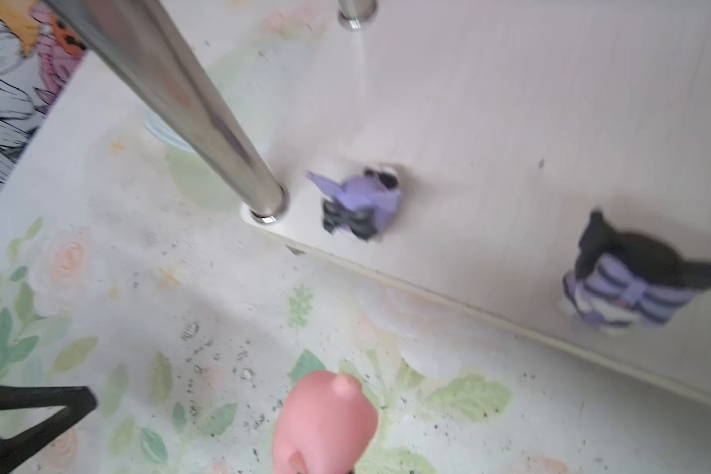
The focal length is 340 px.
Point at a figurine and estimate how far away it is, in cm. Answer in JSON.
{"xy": [366, 198], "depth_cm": 17.7}
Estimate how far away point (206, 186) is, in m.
0.349
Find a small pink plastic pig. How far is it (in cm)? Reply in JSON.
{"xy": [329, 416], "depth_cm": 8.2}
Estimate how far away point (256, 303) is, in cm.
29.9
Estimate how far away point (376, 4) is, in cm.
25.8
